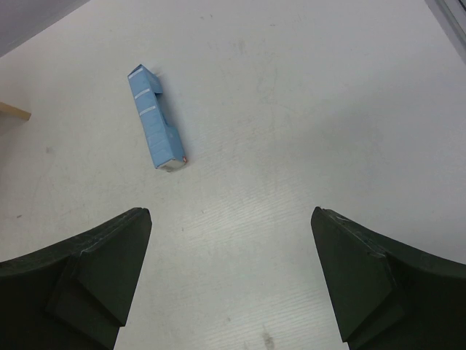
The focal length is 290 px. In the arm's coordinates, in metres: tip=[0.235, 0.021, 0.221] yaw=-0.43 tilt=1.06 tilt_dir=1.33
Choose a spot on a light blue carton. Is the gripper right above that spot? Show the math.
Light blue carton: pixel (164, 142)
Going straight down, the gripper lands at: (282, 216)
Error right in the picture ≈ -0.154 m
Error up in the picture ≈ 0.099 m
Picture right, in the arm's axes = (cos(yaw), sin(yaw)) = (cos(-0.43), sin(-0.43)) = (0.909, -0.417)
Picture up, in the arm's axes = (-sin(yaw), cos(yaw)) = (0.417, 0.909)
Move = error right × picture right + error up × picture up = -0.154 × (0.909, -0.417) + 0.099 × (0.417, 0.909) = (-0.099, 0.154) m
New position = tip + move = (0.235, 0.021) + (-0.099, 0.154) = (0.136, 0.175) m
Distance to move = √((-0.099)² + 0.154²) = 0.183 m
Lined up (within 0.02 m)? 0.183 ≥ 0.02, so no
